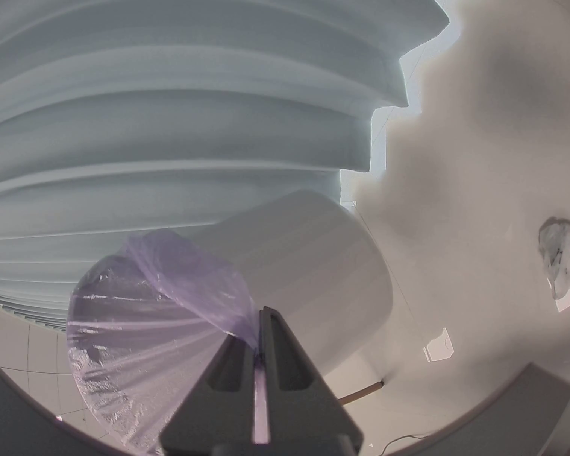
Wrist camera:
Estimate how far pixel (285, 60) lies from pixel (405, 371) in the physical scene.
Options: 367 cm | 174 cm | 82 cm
82 cm
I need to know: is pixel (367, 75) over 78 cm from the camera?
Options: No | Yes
No
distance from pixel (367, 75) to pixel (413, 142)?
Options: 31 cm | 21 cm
21 cm
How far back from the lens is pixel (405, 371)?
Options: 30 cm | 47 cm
47 cm
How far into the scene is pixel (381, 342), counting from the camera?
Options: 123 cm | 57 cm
57 cm
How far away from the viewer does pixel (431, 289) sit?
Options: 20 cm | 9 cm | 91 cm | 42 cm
42 cm
